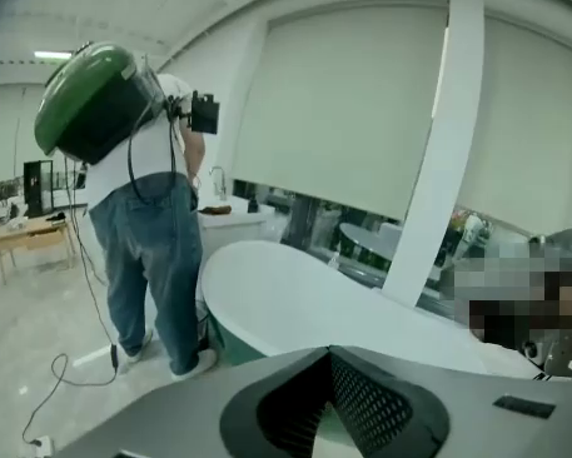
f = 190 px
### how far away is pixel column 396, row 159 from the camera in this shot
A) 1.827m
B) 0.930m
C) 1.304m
B) 0.930m

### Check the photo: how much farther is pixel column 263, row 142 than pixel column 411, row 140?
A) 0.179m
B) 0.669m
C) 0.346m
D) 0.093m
B) 0.669m

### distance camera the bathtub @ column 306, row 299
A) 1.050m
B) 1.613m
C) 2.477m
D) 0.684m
A) 1.050m

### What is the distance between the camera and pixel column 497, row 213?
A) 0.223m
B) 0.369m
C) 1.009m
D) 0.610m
D) 0.610m

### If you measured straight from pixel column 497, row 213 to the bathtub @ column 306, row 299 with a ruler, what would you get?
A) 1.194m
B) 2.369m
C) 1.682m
A) 1.194m

